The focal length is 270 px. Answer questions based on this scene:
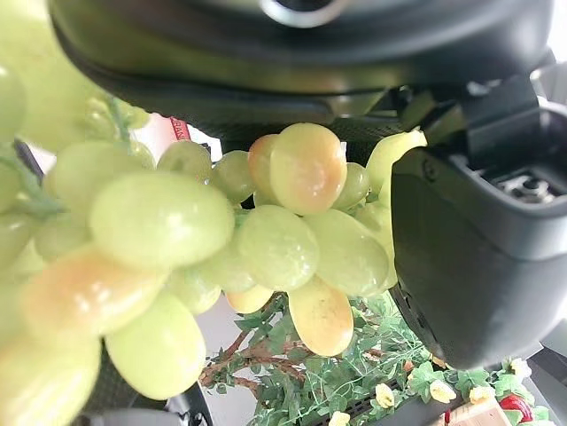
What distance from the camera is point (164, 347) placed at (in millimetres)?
70

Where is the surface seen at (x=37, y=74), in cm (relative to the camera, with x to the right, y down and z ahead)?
(-6.8, -3.8, 6.9)

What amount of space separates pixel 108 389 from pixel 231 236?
134mm

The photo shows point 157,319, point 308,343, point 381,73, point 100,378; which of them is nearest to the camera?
point 381,73

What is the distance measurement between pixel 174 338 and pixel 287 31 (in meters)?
0.07

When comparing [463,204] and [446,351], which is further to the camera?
[446,351]

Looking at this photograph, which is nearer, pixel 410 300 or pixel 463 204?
pixel 463 204

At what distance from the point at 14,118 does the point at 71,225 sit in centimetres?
4.0

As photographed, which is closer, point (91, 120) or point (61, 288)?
point (61, 288)

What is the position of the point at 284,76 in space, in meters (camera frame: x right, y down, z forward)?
(-0.003, -0.027, 0.050)

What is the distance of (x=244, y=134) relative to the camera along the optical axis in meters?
0.09

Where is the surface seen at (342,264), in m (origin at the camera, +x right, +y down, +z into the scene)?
(0.013, 0.012, 0.079)

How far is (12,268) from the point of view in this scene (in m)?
0.06

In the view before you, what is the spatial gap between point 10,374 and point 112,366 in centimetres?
8.8

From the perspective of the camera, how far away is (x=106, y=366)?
130 mm

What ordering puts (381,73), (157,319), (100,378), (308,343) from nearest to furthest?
(381,73) < (157,319) < (308,343) < (100,378)

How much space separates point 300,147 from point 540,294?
0.193 ft

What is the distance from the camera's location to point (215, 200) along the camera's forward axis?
0.222 feet

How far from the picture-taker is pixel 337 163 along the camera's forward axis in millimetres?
70

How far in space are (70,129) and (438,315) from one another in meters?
0.12

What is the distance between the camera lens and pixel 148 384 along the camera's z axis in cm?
7.0

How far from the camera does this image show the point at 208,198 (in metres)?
0.07

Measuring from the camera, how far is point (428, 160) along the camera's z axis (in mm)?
56
